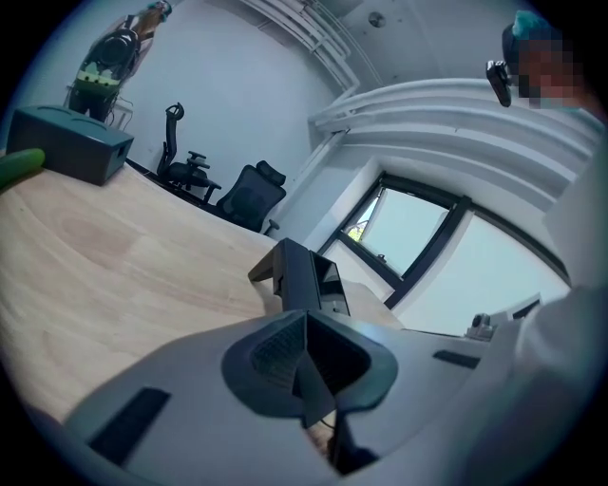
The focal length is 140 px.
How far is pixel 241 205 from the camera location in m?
1.25

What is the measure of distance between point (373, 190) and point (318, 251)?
2.933 ft

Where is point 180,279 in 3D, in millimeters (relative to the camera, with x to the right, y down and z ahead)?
(-138, 43, 129)

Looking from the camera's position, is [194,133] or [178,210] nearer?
[178,210]

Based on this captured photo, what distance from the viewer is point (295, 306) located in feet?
0.45

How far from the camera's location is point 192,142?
1.28m

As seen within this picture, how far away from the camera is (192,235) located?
0.658 ft

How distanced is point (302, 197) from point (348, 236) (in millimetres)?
826

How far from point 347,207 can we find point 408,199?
0.64 meters

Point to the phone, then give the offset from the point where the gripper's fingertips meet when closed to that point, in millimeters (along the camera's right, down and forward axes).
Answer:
[332,284], offset (31, 8, 87)

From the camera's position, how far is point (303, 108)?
5.211 feet

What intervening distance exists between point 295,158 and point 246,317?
2.22 metres

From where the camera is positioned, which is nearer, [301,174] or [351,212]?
[351,212]

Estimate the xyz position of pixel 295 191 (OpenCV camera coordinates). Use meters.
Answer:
(-0.105, -0.630, 1.747)

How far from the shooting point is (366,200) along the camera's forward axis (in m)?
1.43

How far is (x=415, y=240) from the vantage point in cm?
109.3

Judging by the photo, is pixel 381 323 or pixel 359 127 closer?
pixel 381 323

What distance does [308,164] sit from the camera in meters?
1.68
